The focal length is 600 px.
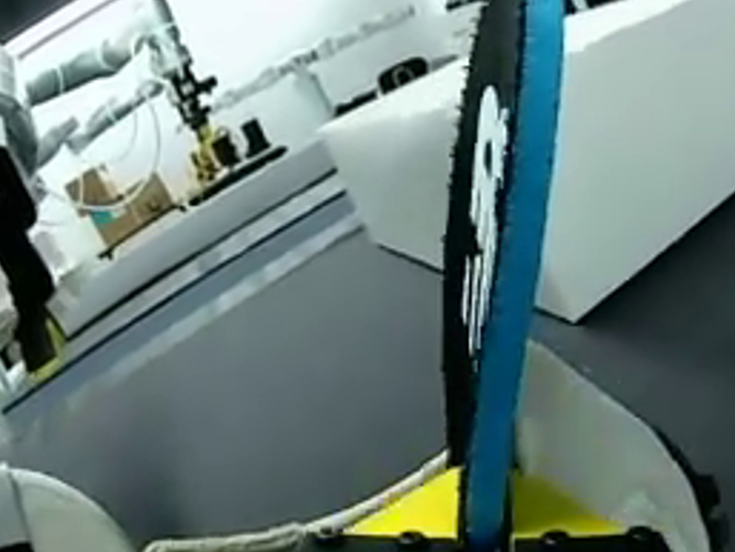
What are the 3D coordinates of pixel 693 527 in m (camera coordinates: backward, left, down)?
(-0.101, -0.064, 0.053)

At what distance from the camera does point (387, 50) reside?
429.5cm

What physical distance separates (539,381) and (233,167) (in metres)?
3.86

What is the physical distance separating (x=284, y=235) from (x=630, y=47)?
82.3 centimetres

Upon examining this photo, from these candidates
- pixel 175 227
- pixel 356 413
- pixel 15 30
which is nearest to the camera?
pixel 356 413

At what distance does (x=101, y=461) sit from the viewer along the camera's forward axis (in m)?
0.53

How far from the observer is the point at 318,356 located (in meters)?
0.48

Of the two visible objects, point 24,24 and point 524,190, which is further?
point 24,24

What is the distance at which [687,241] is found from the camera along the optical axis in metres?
0.34

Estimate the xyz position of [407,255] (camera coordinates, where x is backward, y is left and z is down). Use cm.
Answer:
(-58.8, -3.9, -2.0)

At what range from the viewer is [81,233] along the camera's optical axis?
4.14 m

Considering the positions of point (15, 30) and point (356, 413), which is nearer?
point (356, 413)

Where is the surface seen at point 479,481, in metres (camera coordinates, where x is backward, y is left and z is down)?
(-0.084, -0.015, 0.030)

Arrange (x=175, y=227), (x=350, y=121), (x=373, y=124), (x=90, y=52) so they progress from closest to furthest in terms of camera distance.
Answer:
(x=373, y=124) < (x=350, y=121) < (x=90, y=52) < (x=175, y=227)

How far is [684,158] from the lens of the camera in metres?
0.34

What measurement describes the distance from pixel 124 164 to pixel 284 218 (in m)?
3.49

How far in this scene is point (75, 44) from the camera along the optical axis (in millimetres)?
4122

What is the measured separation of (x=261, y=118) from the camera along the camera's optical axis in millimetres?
4082

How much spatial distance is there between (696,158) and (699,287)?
98 mm

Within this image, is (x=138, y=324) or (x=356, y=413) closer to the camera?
(x=356, y=413)

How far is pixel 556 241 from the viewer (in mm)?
315

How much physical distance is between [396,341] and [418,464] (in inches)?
5.81

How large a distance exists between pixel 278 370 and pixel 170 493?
0.14 meters
